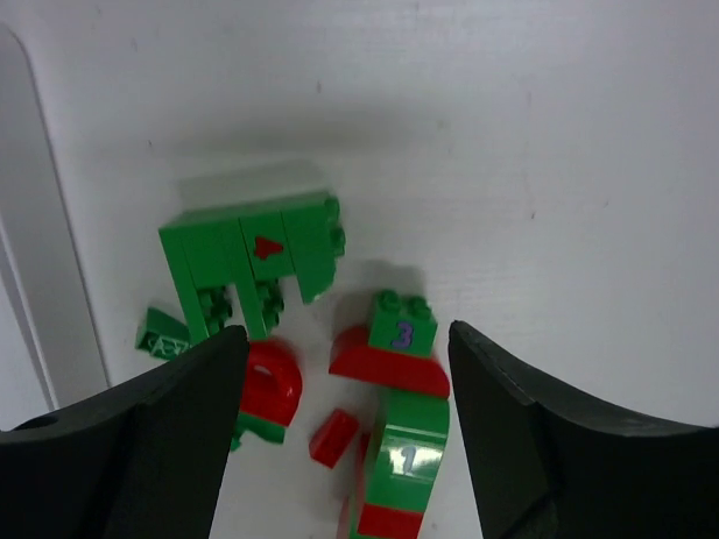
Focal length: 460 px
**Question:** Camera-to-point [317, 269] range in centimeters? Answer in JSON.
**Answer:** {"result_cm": 22}

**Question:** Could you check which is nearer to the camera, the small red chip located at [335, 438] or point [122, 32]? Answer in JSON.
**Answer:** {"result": "point [122, 32]"}

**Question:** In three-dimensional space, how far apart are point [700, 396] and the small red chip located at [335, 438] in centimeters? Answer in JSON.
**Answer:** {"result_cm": 23}

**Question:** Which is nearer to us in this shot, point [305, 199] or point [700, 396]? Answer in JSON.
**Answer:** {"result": "point [305, 199]"}

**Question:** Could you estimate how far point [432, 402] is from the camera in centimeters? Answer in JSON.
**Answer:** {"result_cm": 23}

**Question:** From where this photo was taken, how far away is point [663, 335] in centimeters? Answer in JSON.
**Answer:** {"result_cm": 27}

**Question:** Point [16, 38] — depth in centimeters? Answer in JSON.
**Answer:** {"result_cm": 21}

